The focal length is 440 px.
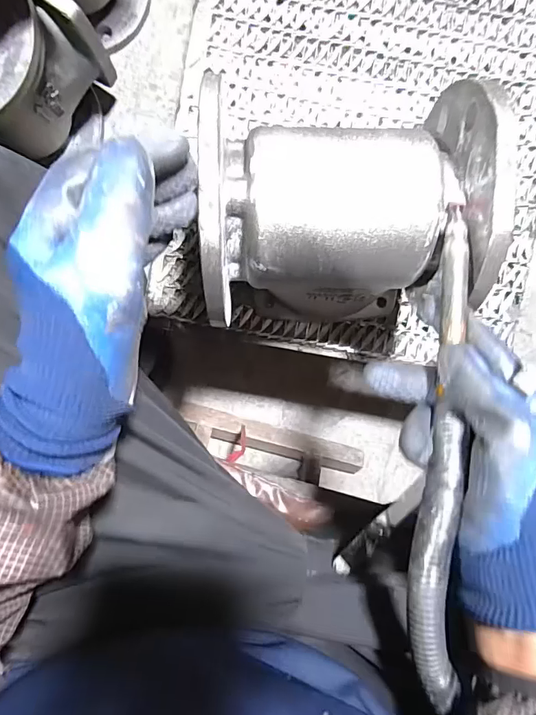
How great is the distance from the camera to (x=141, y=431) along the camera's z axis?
11.24 inches

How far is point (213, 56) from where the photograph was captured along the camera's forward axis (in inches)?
17.05

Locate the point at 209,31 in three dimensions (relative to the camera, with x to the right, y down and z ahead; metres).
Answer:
(-0.057, -0.318, 0.429)

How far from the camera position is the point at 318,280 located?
13.20 inches

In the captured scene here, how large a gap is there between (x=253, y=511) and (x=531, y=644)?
0.601 ft

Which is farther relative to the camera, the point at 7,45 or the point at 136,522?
the point at 7,45

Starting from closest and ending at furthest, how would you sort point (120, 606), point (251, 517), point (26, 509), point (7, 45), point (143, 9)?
1. point (26, 509)
2. point (120, 606)
3. point (251, 517)
4. point (7, 45)
5. point (143, 9)

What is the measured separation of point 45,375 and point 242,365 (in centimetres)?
47.6

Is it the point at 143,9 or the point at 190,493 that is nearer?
the point at 190,493

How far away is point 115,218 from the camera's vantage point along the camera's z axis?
0.601 feet

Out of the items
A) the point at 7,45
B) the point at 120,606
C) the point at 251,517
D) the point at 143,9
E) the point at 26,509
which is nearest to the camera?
the point at 26,509

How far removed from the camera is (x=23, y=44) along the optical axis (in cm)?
41.2

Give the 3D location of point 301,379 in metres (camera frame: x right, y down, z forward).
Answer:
(0.051, 0.033, 0.675)

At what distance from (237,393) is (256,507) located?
0.344 meters

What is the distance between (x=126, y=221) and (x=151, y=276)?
0.888 feet

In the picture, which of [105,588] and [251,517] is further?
[251,517]

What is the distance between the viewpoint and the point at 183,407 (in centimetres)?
66.0

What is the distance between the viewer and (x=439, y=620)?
0.245 meters

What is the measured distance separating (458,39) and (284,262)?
33.5 cm

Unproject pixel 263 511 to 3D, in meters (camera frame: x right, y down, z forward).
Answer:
(-0.003, 0.119, 0.340)

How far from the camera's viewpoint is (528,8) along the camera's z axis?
1.440 ft

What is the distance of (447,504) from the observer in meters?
0.242

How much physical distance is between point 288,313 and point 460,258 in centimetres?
18.9
